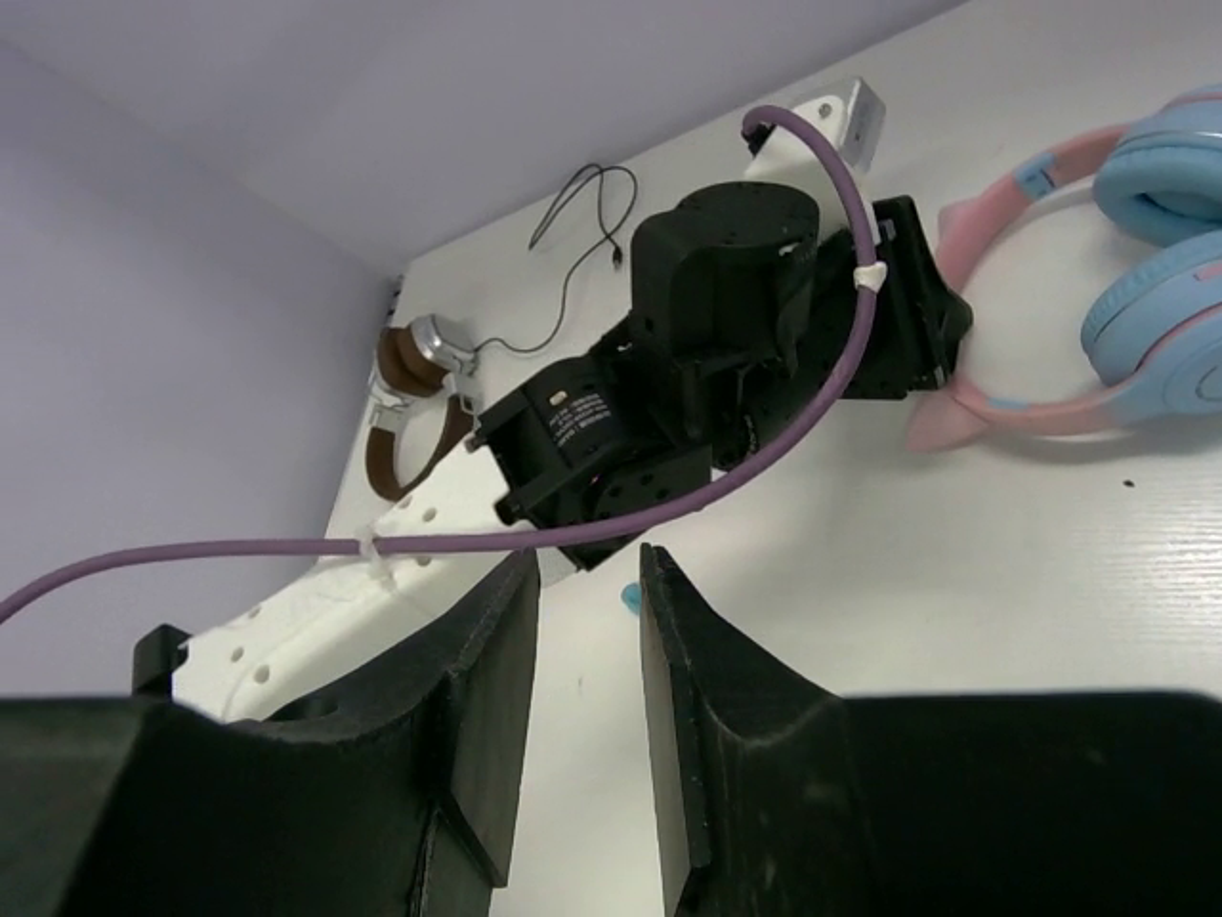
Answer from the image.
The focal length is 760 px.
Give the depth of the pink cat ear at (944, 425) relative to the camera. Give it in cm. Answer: around 42.9 cm
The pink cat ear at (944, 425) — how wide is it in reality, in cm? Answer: around 3.4 cm
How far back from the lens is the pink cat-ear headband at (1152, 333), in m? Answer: around 0.320 m
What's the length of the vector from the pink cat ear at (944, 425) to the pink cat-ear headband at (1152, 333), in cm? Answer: around 12.2 cm
